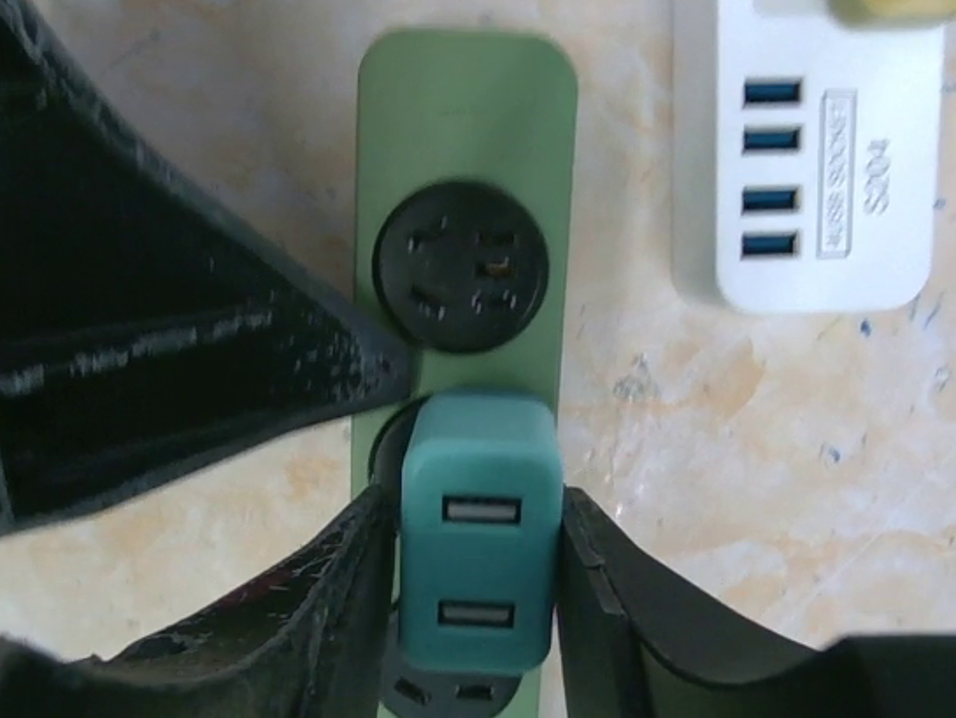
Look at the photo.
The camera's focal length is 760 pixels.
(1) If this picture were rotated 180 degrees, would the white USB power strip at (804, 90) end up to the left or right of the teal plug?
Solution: Left.
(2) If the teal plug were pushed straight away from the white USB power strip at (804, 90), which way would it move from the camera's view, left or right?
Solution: Left.
